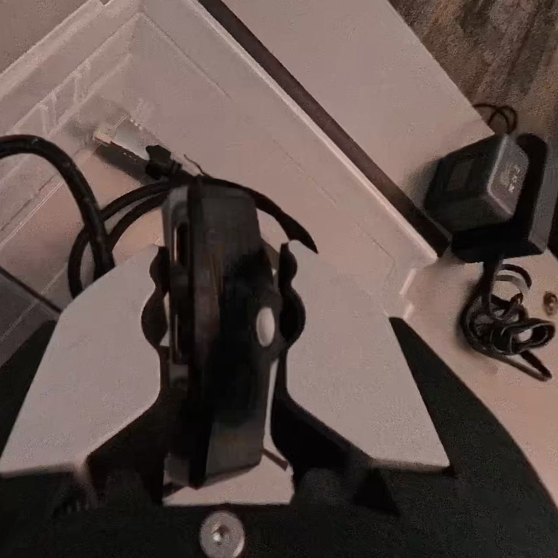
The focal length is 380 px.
(1) Could you figure out which of the black power adapter at 486,191 and the black HDMI switch at 216,332 is farther away?
Solution: The black power adapter
(2) Could you figure out which of the spot at 202,160 and the spot at 236,342 is farther away?
Solution: The spot at 202,160
(3) Could you figure out which of the spot at 284,416 and the spot at 249,47 is farther away?
Solution: The spot at 249,47
(4) Could you figure out which of the spot at 102,316 and the spot at 377,113 is farther away?
Solution: The spot at 377,113
(5) What's the camera's distance to the spot at 288,472? Answer in cm.
Solution: 29.0 cm
